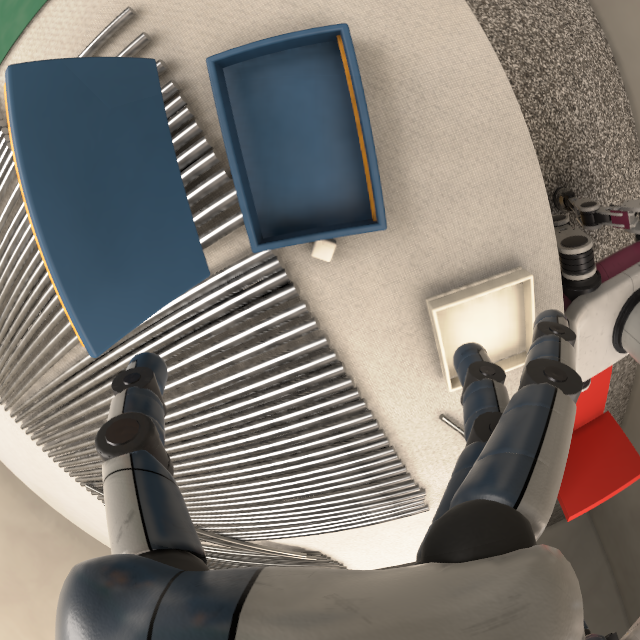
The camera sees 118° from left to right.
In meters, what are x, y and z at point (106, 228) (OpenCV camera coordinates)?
(-0.137, -0.059, 0.161)

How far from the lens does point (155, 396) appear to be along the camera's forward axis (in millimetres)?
106

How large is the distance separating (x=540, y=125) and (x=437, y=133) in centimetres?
98.2

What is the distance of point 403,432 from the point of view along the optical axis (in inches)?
18.09

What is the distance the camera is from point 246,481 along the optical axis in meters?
0.549

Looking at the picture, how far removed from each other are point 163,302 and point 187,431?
0.350 meters

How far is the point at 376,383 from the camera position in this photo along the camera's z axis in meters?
0.411

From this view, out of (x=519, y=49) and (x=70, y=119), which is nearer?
(x=70, y=119)

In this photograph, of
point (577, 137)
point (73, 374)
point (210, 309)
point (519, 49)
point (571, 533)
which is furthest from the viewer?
point (571, 533)

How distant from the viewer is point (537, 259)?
0.312 meters

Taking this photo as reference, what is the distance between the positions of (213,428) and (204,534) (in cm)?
50.3

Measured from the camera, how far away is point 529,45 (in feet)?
2.007

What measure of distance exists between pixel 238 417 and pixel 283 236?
28.5 cm

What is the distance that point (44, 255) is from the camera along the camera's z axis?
0.127 metres

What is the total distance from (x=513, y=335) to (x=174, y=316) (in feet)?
1.439

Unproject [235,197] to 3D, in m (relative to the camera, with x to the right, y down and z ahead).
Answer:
(-0.084, -0.122, 0.286)

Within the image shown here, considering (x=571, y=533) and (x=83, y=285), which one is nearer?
(x=83, y=285)

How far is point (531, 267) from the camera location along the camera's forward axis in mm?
318

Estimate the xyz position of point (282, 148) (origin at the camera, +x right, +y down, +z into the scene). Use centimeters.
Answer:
(-3.7, -16.7, 27.1)

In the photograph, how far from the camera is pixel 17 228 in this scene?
29.8 centimetres

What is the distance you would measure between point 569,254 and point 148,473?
0.787 m

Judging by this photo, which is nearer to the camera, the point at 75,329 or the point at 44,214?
the point at 44,214

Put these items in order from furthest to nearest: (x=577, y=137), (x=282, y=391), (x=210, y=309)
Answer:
(x=577, y=137), (x=282, y=391), (x=210, y=309)
